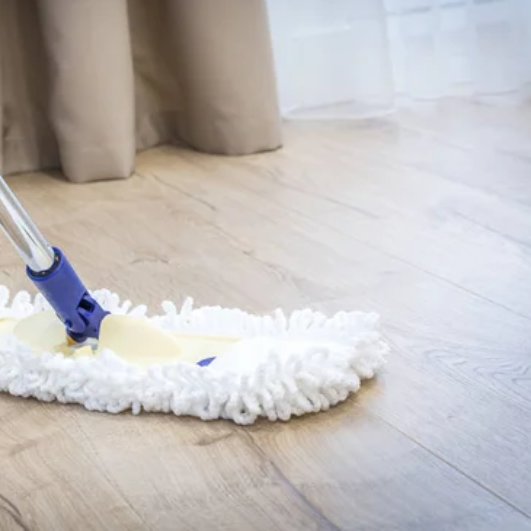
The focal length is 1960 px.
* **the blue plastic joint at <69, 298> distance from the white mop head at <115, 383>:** 0.4 ft
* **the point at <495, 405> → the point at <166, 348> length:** 0.9 ft
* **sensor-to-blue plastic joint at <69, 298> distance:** 5.4 ft
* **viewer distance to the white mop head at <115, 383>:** 5.1 ft
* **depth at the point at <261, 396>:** 4.9 ft
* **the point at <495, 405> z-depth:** 4.9 ft
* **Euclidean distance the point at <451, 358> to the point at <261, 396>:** 0.6 ft
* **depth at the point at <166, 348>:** 5.2 ft
